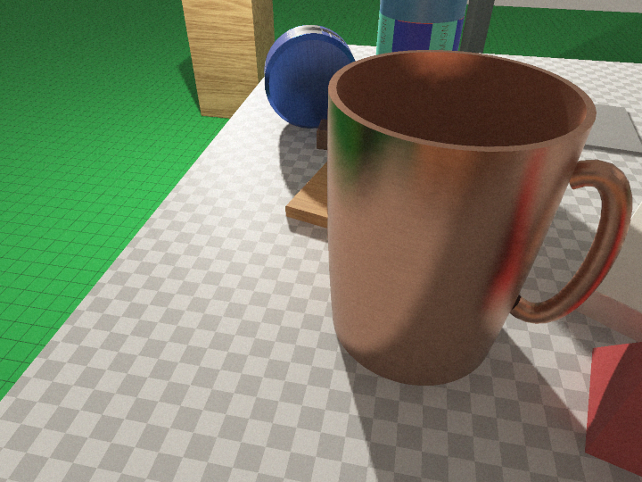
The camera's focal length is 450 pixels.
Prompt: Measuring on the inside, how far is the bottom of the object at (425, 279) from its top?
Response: ~126 millimeters.

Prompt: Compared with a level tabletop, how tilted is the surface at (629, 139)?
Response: ~0°.

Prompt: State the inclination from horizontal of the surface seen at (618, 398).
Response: ~90°.

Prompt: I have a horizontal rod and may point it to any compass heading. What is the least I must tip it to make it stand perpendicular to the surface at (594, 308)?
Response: ~0°.

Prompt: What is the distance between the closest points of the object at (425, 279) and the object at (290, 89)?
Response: ~187 millimeters.

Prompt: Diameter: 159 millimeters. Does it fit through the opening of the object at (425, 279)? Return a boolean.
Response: False

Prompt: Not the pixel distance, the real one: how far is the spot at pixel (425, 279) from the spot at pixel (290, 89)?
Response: ~283 millimeters.

